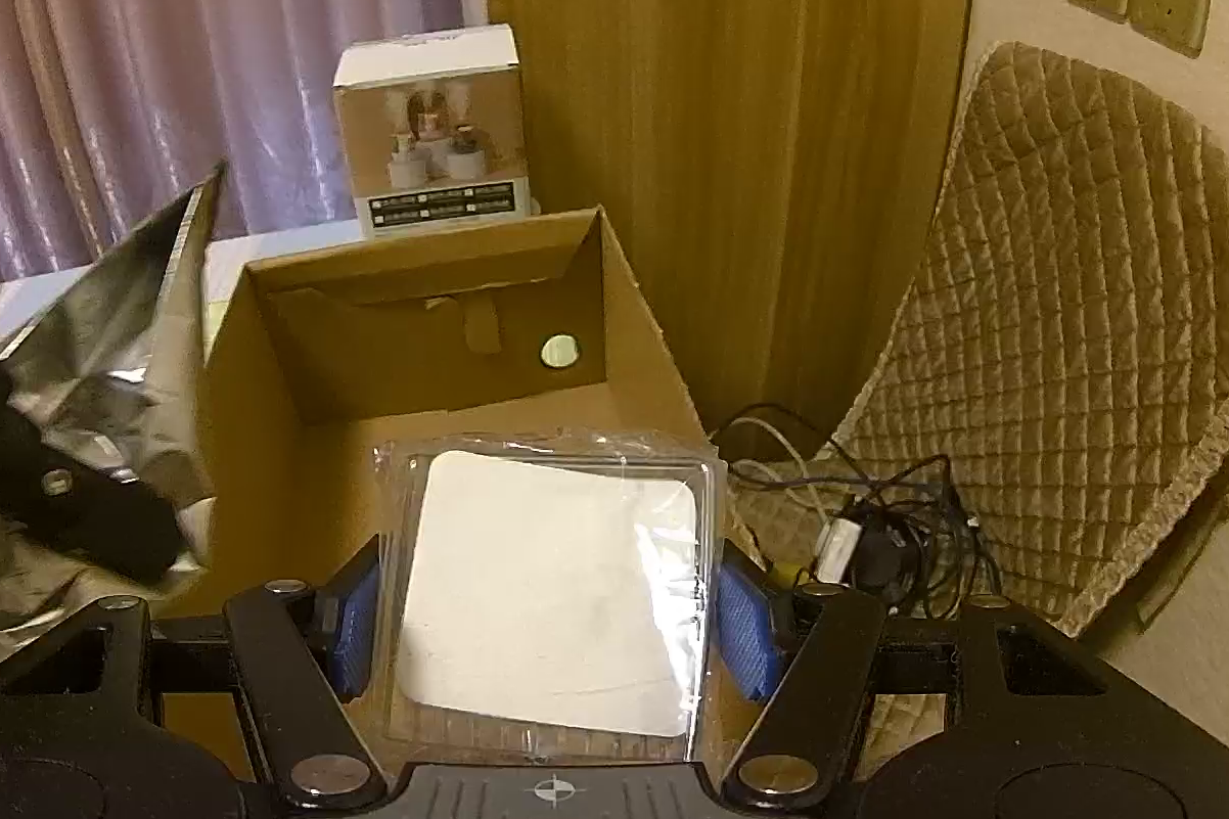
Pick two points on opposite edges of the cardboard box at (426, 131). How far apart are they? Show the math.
Real size ~ 12.9 cm
Edge pixels: (343, 141), (522, 120)
Apparent size = sqrt((522 - 343)**2 + (141 - 120)**2) = 180 px
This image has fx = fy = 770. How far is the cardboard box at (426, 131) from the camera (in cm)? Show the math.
Depth = focal length * real size / apparent size = 770 * 12.9 / 180 = 55.2 cm
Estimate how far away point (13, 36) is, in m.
1.158
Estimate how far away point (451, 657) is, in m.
0.120
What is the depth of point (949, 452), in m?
0.700
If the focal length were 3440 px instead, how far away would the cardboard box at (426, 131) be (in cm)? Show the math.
Depth = focal length * real size / apparent size = 3440 * 12.9 / 180 = 246.5 cm
